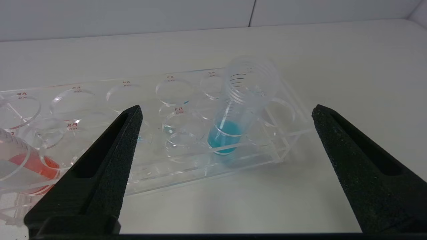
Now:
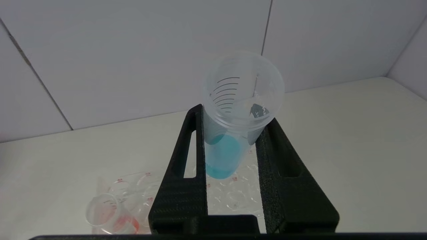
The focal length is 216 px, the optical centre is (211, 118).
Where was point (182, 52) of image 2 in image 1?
out of view
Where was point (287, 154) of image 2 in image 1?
on the gripper
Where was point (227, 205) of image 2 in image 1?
[207, 149]
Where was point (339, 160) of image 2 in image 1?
[355, 101]
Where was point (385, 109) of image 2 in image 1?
[405, 51]
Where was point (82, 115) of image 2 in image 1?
out of view
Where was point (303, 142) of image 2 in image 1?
[309, 78]
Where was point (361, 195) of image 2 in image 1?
[384, 142]
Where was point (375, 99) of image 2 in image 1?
[392, 40]
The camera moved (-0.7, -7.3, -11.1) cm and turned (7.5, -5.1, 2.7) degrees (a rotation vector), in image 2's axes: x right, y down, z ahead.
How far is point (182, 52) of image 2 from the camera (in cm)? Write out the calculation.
Match in image 1: out of view, so can't triangulate
Depth by eye ≈ 38.4 cm
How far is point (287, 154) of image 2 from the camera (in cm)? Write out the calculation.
Match in image 1: it moves with the camera, so can't triangulate
Depth by eye ≈ 8.9 cm
